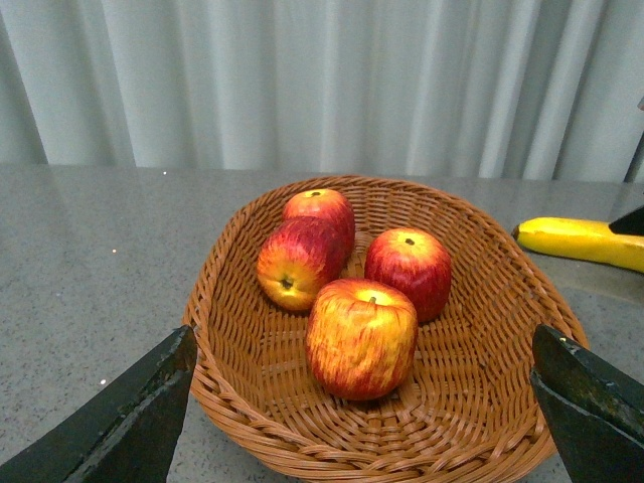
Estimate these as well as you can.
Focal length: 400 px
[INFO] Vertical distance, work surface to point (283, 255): 6.9 cm
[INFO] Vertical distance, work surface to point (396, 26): 21.3 cm
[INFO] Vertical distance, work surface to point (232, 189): 0.0 cm
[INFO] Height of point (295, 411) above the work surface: 1.5 cm
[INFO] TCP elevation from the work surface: 15.5 cm
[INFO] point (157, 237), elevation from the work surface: 0.0 cm
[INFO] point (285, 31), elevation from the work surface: 20.3 cm
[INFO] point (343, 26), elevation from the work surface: 21.1 cm
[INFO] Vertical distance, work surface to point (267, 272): 5.2 cm
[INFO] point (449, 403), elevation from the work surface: 1.5 cm
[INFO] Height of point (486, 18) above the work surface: 22.5 cm
